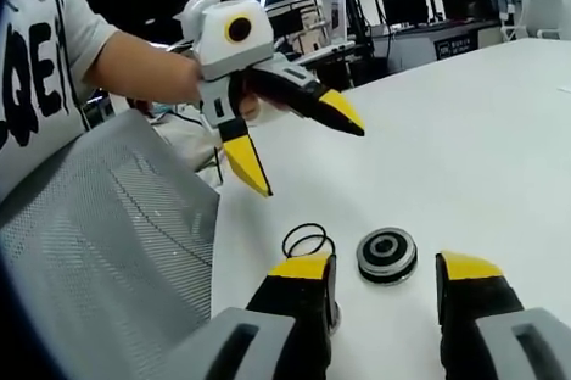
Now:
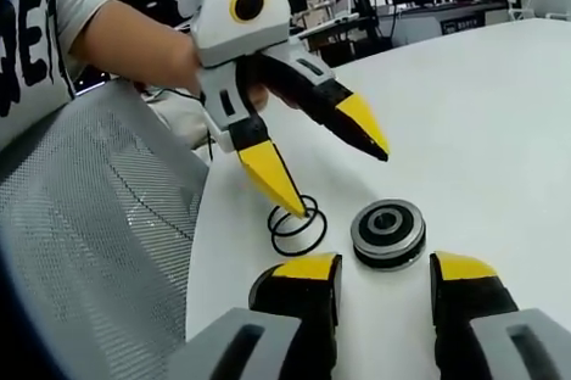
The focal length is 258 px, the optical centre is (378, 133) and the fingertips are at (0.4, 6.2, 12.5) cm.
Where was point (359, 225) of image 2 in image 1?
[363, 249]
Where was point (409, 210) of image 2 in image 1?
[403, 236]
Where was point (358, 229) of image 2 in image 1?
[362, 252]
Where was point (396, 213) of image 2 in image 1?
[393, 239]
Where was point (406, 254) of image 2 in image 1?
[402, 271]
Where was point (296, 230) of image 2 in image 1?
[308, 253]
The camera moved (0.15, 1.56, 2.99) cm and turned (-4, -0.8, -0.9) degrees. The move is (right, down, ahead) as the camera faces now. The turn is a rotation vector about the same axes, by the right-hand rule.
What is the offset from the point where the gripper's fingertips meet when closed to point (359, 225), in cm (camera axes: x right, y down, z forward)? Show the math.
Match in image 1: (363, 249)
Lens distortion: small
Without the rotation = (363, 249) rotated by (4, 0.8, 0.9) degrees = (365, 228)
Shift in x = 365 - 359 = 6 px, too small to triangulate
Depth by eye: about 14.4 cm
Right of the camera: about -1.1 cm
Down from the camera: about 5.4 cm
From the fingertips = (right, down, depth) - fingertips = (-1.1, 5.4, 14.4) - (0.4, 6.2, 12.5) = (-1.5, -0.8, 1.9) cm
Is that point where the fingertips would close? no
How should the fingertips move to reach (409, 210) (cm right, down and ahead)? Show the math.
Match in image 1: (403, 236)
Lens distortion: small
Without the rotation = (403, 236) rotated by (4, 0.8, 0.9) degrees = (405, 216)
Shift in y = 216 - 210 = 6 px, too small to triangulate
Depth by eye: about 14.6 cm
Right of the camera: about 1.9 cm
Down from the camera: about 4.5 cm
From the fingertips = (right, down, depth) - fingertips = (1.9, 4.5, 14.6) - (0.4, 6.2, 12.5) = (1.5, -1.7, 2.1) cm
Is that point where the fingertips would close? no
